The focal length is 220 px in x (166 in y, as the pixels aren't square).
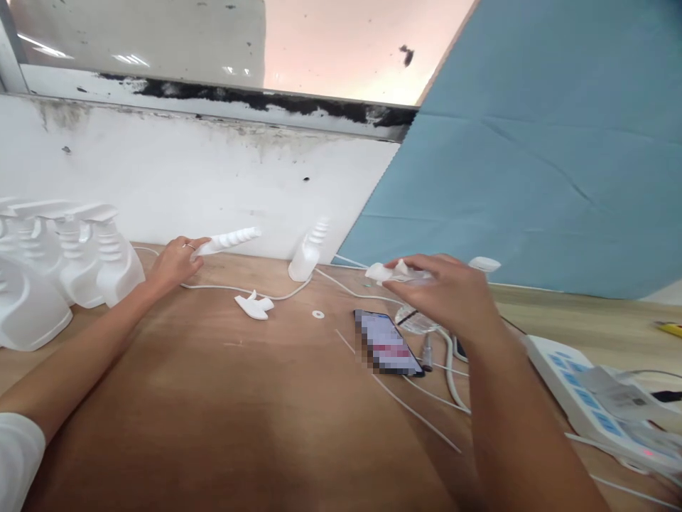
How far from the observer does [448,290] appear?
297 mm

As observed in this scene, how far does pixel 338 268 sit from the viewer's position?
2.458 feet

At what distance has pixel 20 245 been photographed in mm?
182

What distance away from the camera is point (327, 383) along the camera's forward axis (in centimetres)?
36.4

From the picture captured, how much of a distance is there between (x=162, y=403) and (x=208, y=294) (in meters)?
0.254

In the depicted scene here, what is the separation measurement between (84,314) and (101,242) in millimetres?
206

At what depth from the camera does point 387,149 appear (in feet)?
1.844

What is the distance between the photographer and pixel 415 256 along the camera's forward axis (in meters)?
0.331

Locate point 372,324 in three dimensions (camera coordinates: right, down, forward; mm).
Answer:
(55, 181, 522)

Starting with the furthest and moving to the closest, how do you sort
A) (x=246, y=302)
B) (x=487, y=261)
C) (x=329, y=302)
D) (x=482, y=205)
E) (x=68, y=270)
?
(x=482, y=205) > (x=329, y=302) > (x=487, y=261) > (x=246, y=302) > (x=68, y=270)

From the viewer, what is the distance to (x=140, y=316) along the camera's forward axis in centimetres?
23.9

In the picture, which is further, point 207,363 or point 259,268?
point 259,268

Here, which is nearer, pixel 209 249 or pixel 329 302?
pixel 209 249

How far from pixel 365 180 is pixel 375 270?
1.139 ft

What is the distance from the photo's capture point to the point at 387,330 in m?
0.519

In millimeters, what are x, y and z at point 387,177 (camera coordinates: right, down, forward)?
(92, -235, 604)

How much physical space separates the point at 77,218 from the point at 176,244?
15.3 centimetres

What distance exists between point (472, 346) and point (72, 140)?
2.678ft

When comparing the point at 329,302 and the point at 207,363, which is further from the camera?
the point at 329,302

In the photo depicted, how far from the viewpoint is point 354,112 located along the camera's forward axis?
0.523m

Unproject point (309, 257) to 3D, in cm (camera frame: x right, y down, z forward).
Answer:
(-7.2, 0.4, 55.1)

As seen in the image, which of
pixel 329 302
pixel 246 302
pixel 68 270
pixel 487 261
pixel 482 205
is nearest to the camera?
pixel 68 270

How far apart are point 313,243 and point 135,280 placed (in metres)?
0.393
